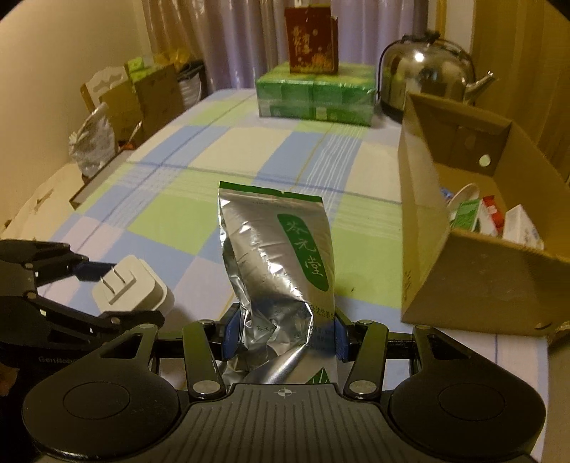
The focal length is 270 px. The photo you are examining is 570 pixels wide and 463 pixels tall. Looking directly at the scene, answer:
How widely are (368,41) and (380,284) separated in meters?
1.444

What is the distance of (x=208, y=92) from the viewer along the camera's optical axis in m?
1.484

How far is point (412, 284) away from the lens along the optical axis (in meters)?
0.228

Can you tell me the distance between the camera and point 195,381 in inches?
2.38

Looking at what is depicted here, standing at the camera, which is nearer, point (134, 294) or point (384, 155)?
point (134, 294)

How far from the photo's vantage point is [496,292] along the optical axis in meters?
0.174

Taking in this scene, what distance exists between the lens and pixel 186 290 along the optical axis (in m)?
0.285

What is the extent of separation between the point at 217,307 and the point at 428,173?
0.245m

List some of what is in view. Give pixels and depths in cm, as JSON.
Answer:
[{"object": "crumpled silver foil pouch", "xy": [281, 256], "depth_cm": 12.9}, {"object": "adapter", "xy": [133, 285], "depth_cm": 19.5}, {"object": "open cardboard box", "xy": [477, 270], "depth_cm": 16.4}]

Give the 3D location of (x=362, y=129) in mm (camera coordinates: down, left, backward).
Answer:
(-251, -162, -508)

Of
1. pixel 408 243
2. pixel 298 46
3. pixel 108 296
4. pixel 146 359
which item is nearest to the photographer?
pixel 146 359

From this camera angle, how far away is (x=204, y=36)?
1206 millimetres

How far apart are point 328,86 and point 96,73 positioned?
1380mm

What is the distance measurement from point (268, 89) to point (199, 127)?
0.185 meters

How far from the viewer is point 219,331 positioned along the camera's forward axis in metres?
0.099

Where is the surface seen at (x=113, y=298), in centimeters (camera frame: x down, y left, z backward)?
(4.0, 14.0, -18.3)

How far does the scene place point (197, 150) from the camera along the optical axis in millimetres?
493

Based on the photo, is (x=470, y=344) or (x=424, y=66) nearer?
(x=470, y=344)
